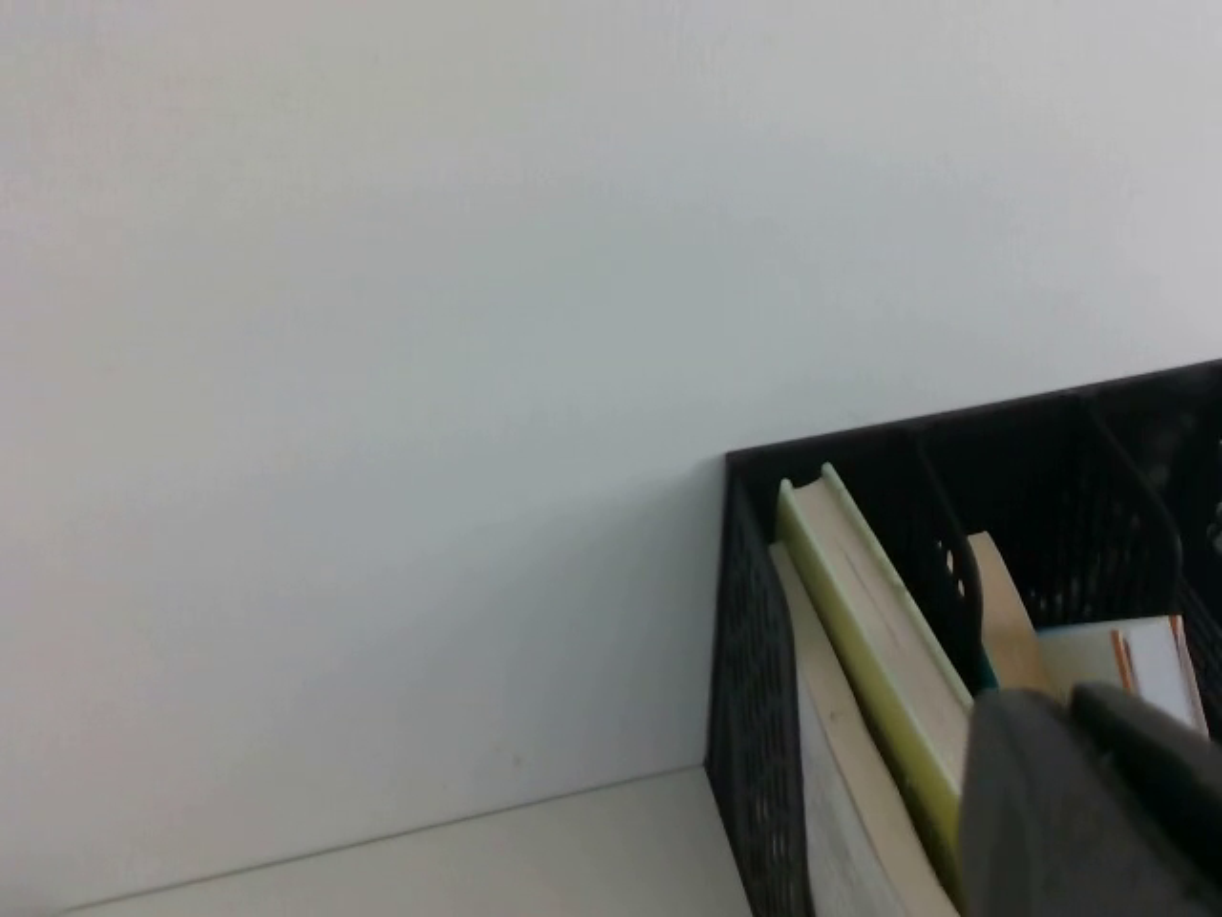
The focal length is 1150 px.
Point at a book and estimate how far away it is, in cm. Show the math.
Location: (909, 688)
Opposite edges: (857, 693), (943, 653)
Apparent size = √((943 - 857)² + (693 - 653)²) = 95 px
Physical size ≈ 3.7 cm
Depth = focal length × physical size / apparent size = 1150 × 3.7 / 95 = 44.8 cm
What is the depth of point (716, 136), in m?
0.386
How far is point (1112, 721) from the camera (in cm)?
10.0
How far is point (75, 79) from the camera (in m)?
0.326
